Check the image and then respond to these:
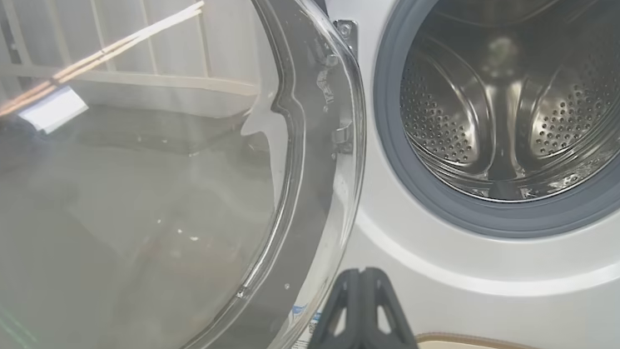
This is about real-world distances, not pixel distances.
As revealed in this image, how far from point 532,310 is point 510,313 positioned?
27 mm

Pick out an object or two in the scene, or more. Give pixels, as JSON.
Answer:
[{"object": "perforated steel drum", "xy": [507, 99]}]

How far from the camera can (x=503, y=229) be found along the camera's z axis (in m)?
0.460

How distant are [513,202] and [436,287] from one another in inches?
5.69

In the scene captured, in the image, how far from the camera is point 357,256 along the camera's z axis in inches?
20.21

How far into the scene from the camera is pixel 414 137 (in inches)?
18.15

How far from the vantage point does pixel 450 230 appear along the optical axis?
1.579 ft

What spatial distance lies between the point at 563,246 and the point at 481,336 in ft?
0.544

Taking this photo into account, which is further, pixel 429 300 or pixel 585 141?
pixel 429 300

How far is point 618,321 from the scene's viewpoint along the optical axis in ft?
1.444

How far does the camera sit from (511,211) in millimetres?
455

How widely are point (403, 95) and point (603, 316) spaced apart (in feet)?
1.202

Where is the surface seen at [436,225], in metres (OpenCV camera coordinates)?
(0.155, 0.062, 0.484)

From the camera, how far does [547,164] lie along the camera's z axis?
1.495ft

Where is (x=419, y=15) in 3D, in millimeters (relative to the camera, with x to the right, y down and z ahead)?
(103, -149, 387)

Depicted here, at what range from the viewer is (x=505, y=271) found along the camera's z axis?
47.9 cm
